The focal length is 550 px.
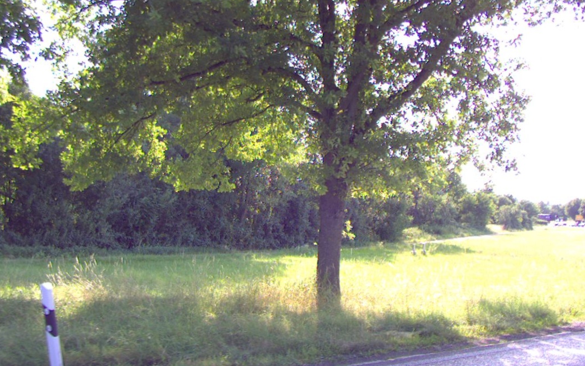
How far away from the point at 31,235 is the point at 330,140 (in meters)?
20.0

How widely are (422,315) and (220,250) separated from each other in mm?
21725

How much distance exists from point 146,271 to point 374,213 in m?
43.1

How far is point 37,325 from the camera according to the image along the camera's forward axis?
678cm

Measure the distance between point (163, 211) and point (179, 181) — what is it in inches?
704

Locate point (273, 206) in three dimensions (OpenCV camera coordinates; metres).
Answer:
(-1.57, 1.77, 43.91)

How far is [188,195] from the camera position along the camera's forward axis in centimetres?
3538

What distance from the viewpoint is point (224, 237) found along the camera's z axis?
37240mm

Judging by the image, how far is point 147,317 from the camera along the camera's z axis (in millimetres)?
7903

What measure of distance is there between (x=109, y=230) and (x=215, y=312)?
70.4 feet

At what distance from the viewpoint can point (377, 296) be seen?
468 inches

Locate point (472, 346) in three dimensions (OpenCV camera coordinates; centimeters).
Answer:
(241, 213, 765)

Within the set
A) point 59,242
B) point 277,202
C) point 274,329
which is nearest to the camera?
point 274,329

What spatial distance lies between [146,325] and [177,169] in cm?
775

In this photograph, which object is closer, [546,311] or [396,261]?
[546,311]

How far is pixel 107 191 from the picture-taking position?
99.7 feet

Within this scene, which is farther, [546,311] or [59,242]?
[59,242]

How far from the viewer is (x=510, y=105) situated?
589 inches

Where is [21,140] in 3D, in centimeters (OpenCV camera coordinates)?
(-574, -88, 1119)

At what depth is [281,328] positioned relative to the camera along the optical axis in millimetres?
7911

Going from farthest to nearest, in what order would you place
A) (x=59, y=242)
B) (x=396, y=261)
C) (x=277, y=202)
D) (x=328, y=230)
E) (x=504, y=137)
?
1. (x=277, y=202)
2. (x=396, y=261)
3. (x=59, y=242)
4. (x=504, y=137)
5. (x=328, y=230)

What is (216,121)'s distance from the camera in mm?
15035

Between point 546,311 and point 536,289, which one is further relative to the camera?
point 536,289
